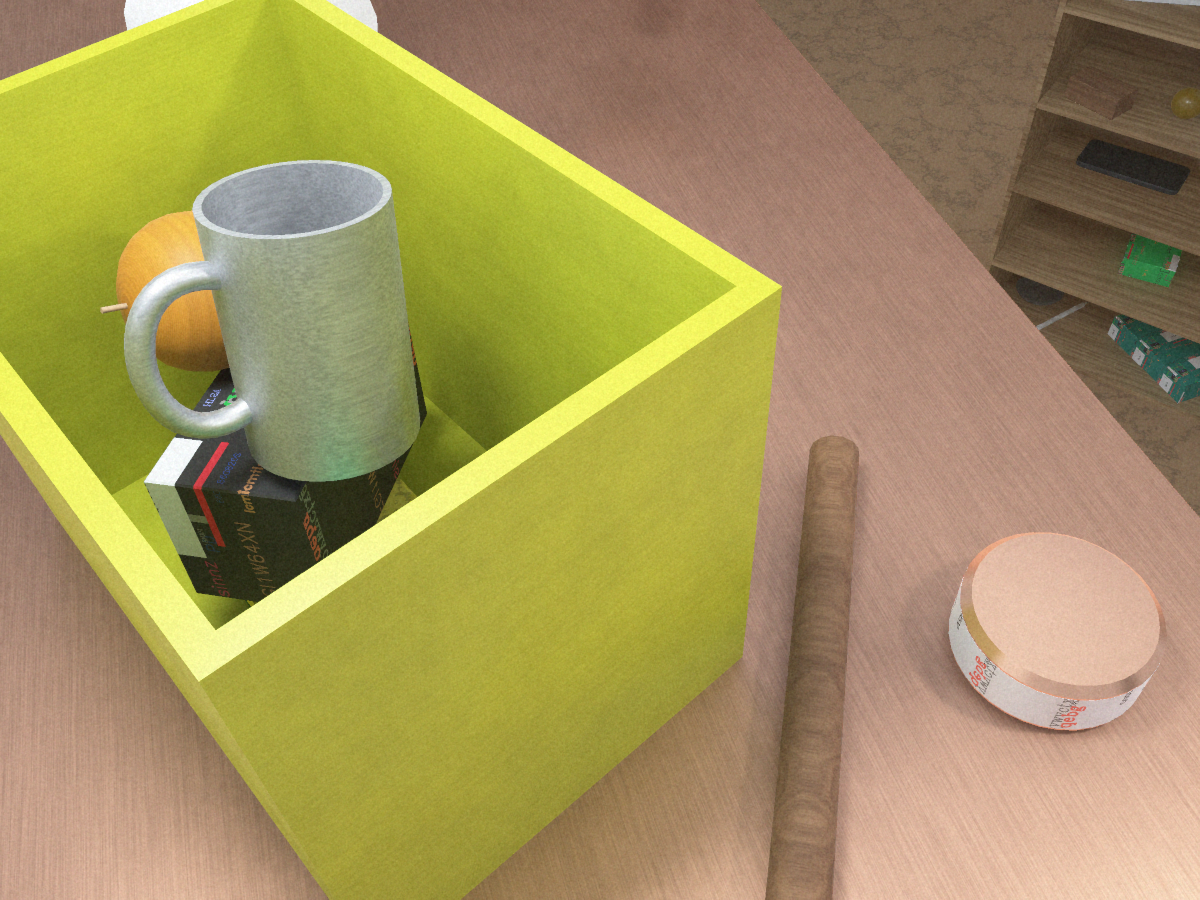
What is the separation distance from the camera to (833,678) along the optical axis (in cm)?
47.1

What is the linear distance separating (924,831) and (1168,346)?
1.490m

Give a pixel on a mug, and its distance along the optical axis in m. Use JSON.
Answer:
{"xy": [295, 320], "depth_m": 0.384}

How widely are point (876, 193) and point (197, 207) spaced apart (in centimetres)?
47.8

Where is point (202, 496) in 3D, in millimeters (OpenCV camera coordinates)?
(-159, 19, 444)

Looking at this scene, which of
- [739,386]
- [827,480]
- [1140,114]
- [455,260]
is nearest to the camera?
[739,386]

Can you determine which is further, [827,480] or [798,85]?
[798,85]

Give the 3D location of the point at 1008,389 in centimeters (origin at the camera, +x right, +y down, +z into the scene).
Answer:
(22.4, -3.3, 60.9)

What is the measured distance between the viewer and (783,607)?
523 mm

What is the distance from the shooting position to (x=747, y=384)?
14.23 inches

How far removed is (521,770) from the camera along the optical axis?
0.410 meters

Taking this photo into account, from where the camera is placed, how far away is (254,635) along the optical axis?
0.873 ft

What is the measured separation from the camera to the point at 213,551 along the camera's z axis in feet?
1.539

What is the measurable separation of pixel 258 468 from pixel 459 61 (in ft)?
1.702

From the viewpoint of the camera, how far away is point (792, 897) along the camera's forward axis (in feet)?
1.347

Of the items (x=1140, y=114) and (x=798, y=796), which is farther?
(x=1140, y=114)

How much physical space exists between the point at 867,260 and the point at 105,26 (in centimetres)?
66.6

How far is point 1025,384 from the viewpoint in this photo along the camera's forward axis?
611 millimetres
